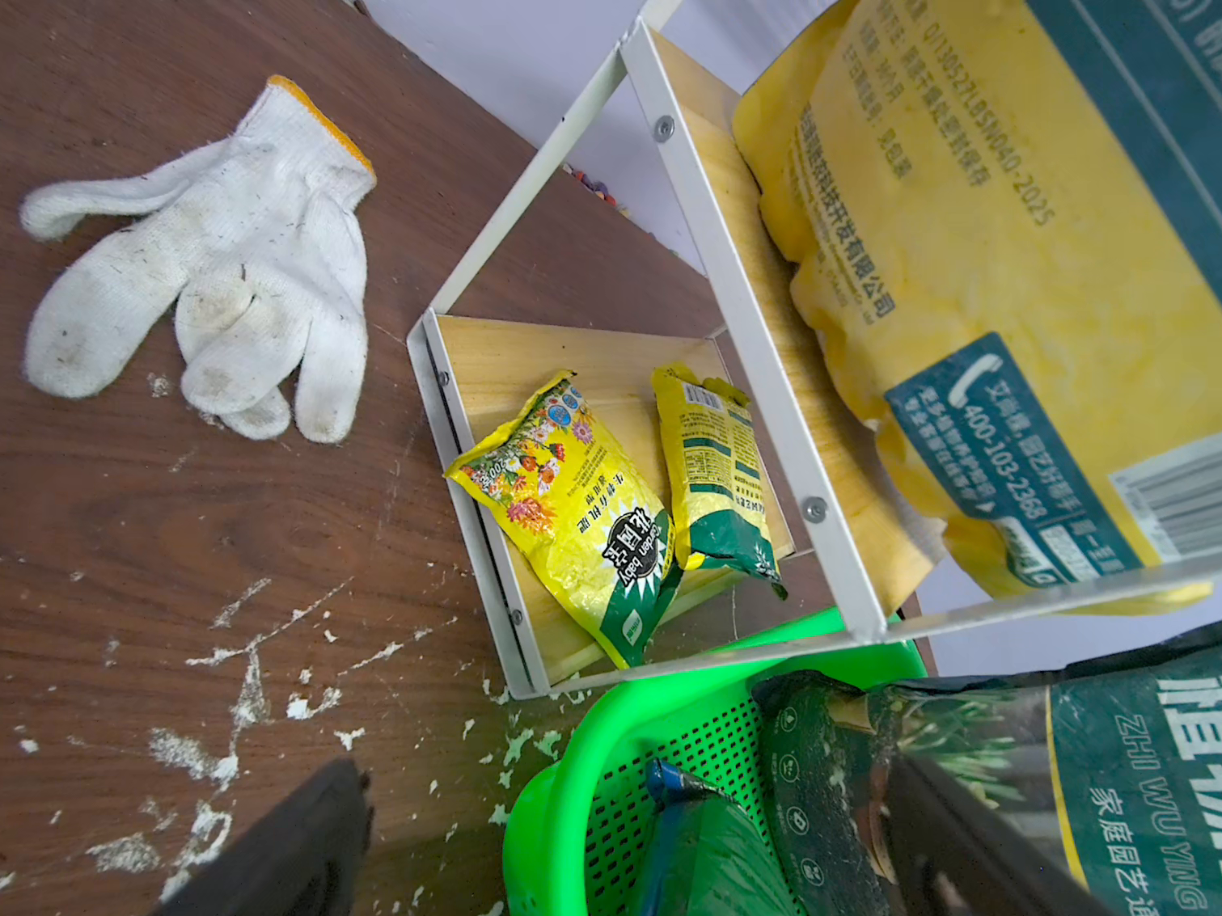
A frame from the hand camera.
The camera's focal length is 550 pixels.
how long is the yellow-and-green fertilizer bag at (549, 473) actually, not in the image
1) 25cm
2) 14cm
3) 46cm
2) 14cm
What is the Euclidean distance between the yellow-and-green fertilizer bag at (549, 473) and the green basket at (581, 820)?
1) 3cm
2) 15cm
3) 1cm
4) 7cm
2) 15cm
